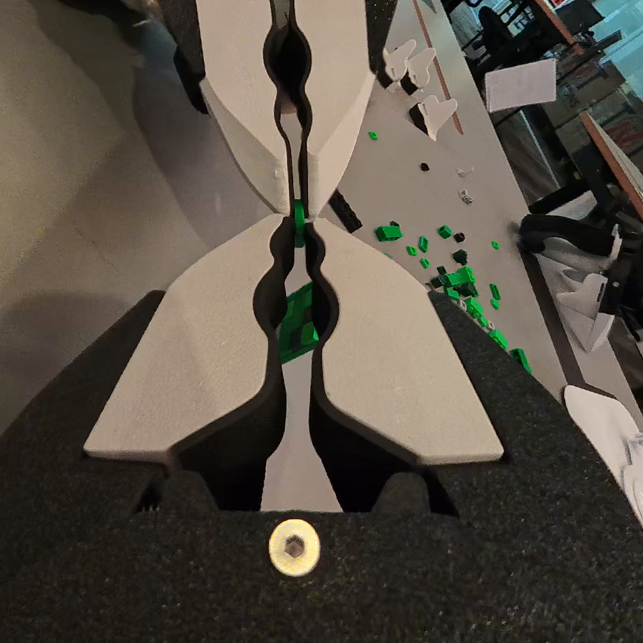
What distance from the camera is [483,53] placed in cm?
367.7

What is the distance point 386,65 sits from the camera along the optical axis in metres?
0.548

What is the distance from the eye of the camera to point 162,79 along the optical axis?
0.801 feet

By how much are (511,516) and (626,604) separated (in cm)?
1.3

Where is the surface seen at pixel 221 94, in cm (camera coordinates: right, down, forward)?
(-3.4, -7.8, 13.1)

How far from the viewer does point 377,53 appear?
5.47 inches

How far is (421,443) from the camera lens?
0.228ft

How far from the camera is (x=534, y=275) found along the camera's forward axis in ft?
1.752

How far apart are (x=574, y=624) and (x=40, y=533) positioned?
6.2cm

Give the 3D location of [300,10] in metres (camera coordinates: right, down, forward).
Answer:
(-0.007, -0.113, 0.137)

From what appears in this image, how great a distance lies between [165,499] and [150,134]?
8.73 inches

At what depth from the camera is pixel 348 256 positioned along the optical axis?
0.346 ft

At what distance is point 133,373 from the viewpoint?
76mm

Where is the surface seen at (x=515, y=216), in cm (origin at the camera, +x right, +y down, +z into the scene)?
(26.8, -15.3, 58.8)

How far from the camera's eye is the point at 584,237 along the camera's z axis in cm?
50.9

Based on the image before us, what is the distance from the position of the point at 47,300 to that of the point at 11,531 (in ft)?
0.432
